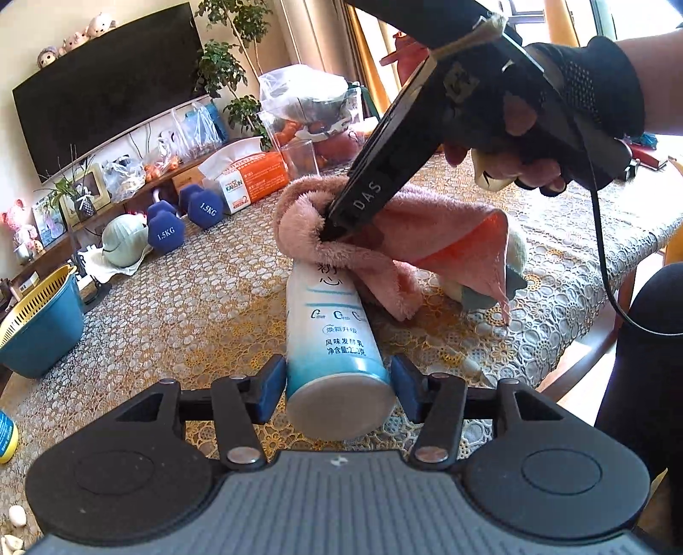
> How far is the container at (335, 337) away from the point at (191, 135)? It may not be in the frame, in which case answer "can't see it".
That's roughly 183.6 cm.
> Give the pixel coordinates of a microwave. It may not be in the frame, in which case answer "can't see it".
can't see it
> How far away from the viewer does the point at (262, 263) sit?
About 34.9 cm.
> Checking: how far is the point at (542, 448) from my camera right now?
5.4 cm.
